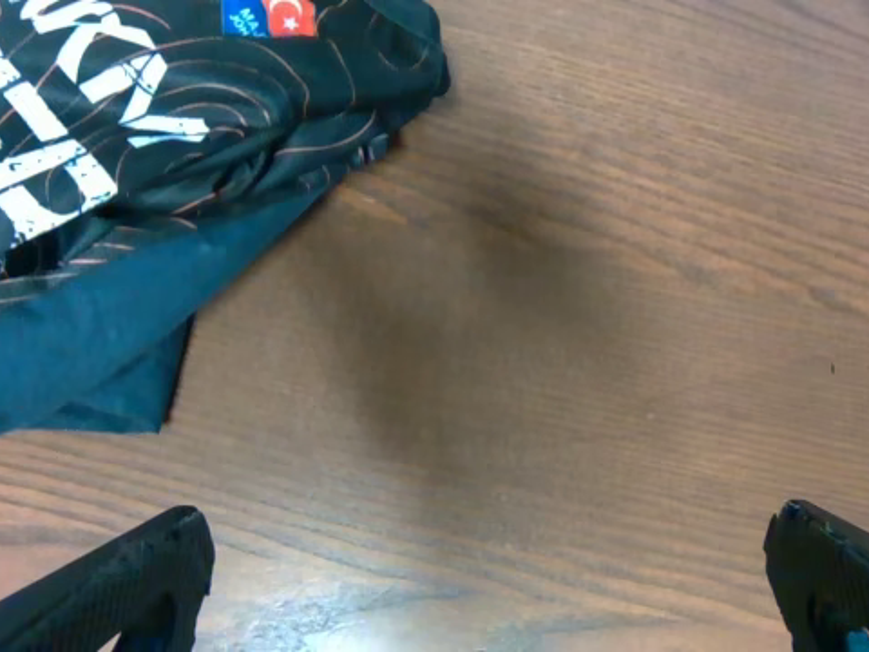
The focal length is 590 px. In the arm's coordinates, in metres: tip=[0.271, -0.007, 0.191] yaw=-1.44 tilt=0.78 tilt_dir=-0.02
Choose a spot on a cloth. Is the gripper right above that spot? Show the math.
Cloth: at (134, 129)
Going straight down, the gripper lands at: (424, 520)
Gap right in the picture ≈ -0.120 m
Gap up in the picture ≈ 0.138 m
Picture right, in the arm's axes = (cos(yaw), sin(yaw)) = (cos(-1.44), sin(-1.44)) = (0.130, -0.991)
Picture up, in the arm's axes = (-sin(yaw), cos(yaw)) = (0.991, 0.130)
Move = gap right × picture right + gap up × picture up = -0.120 × (0.130, -0.991) + 0.138 × (0.991, 0.130) = (0.121, 0.137) m
New position = tip + move = (0.271, -0.007) + (0.121, 0.137) = (0.392, 0.130) m
Distance to move = √(0.121² + 0.137²) = 0.183 m
Lined up (within 0.02 m)? 0.183 ≥ 0.02, so no
